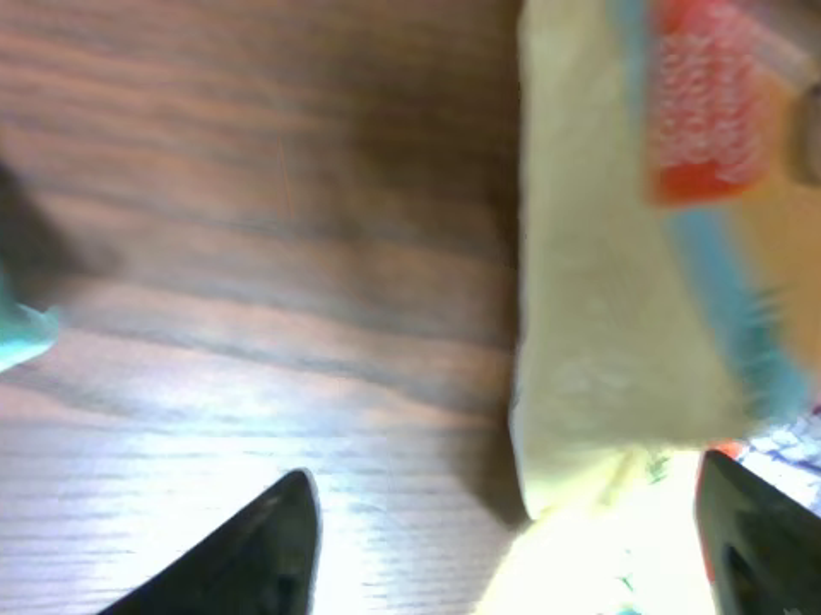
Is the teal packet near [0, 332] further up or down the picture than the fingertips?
Up.

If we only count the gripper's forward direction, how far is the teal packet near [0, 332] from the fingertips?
Approx. 2.8 centimeters.

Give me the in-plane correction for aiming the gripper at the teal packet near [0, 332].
Left by 10.1 centimeters and up by 1.9 centimeters.

